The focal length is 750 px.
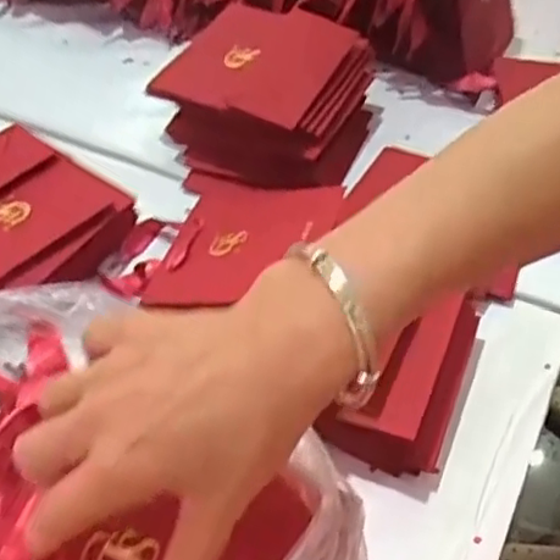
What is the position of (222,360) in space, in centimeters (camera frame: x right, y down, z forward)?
(-1.9, 2.7, 25.1)

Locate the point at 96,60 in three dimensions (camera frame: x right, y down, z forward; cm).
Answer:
(-20.9, -25.0, 87.5)

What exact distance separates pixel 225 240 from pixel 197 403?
0.37m

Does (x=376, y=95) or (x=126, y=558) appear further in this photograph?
(x=376, y=95)

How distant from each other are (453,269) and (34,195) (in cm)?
47.1

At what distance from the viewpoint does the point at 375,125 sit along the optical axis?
75.3 centimetres

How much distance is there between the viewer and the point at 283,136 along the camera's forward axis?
2.152ft

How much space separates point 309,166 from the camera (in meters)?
0.67

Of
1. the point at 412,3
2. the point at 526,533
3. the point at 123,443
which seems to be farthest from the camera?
the point at 526,533

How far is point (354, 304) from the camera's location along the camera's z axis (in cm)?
25.1

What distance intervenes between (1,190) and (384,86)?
0.40 m

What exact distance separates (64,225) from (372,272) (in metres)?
0.43

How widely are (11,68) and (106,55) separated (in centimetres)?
13.1

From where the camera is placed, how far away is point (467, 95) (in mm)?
771

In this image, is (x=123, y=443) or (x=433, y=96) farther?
(x=433, y=96)

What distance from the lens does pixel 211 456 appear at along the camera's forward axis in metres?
0.26

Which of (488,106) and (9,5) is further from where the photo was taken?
(9,5)

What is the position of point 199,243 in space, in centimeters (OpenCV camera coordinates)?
(-6.5, -3.0, 61.2)

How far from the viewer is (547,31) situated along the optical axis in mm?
1040

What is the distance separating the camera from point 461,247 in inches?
10.36

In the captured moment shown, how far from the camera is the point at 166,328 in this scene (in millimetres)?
272

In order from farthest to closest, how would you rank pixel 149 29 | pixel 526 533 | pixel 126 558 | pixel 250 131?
pixel 526 533 > pixel 149 29 > pixel 250 131 > pixel 126 558
